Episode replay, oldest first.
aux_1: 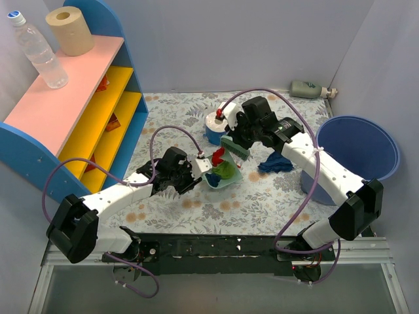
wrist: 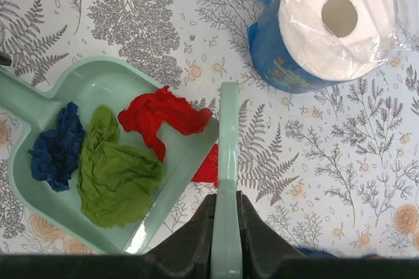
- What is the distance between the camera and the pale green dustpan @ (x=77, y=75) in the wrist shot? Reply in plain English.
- It's about 25.1 cm away.
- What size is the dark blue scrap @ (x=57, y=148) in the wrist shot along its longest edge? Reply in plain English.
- I'd guess 6.8 cm.
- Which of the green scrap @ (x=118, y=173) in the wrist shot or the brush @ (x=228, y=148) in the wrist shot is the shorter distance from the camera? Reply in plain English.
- The brush is closer to the camera.
